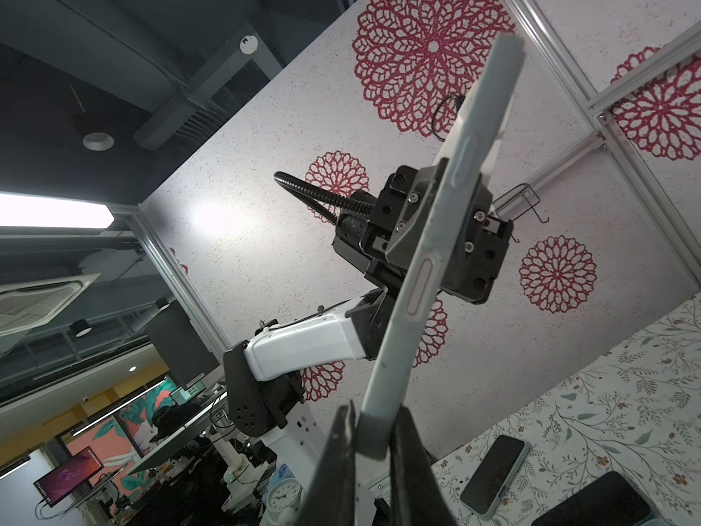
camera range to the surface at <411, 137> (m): 0.687
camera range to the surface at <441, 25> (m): 0.653
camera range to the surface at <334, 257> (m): 0.749
